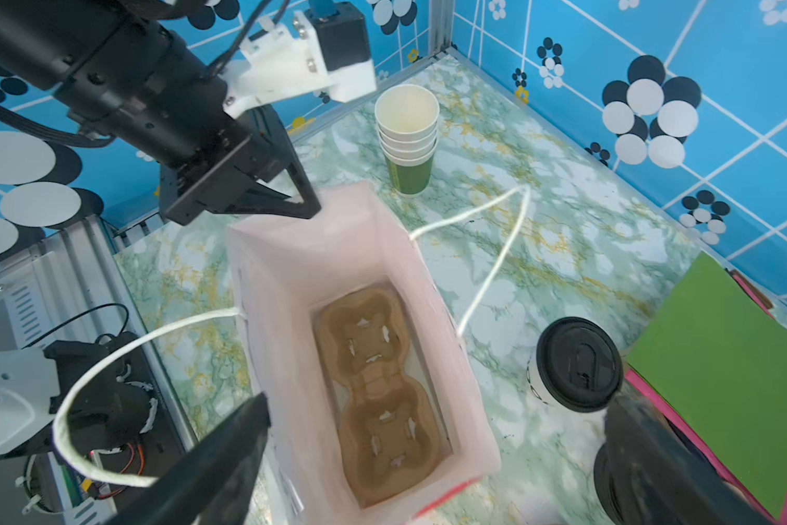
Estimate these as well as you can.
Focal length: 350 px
Input: If the cup is your reference, is the black sip lid up or down in this image?
Output: down
Input: Compared with the black sip lid, is the cup on the right or the left in the picture?
Output: left
Input: If the gripper moves 11cm forward, will its fingertips undershoot the black sip lid? (yes/no)
Output: yes
